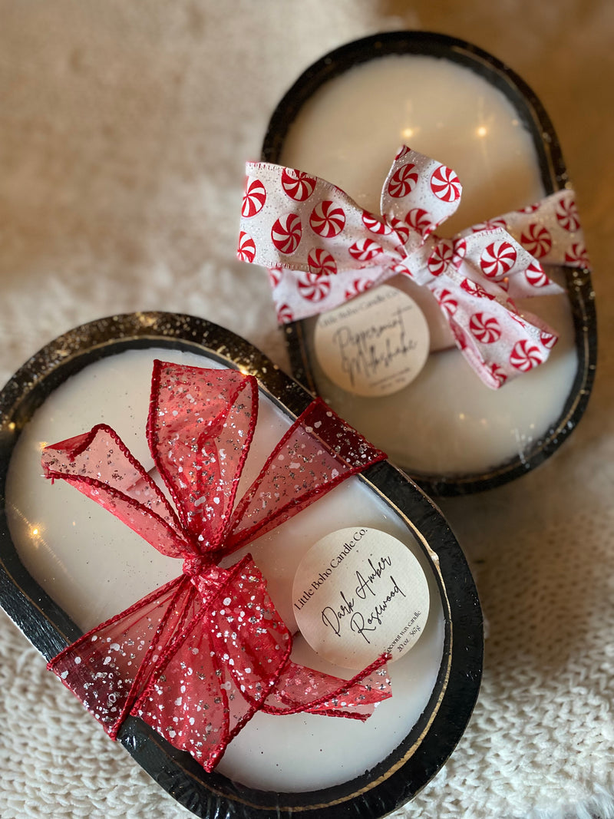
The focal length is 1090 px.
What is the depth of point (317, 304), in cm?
51.3
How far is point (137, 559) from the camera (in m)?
0.448
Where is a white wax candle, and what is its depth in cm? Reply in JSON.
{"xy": [137, 569], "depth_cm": 44.7}
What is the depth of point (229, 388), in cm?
43.8
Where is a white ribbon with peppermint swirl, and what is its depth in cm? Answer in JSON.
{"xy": [409, 246], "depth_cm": 48.2}
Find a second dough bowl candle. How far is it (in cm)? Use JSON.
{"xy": [493, 183], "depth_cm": 51.7}
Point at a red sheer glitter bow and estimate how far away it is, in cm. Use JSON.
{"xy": [209, 603], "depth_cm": 42.5}
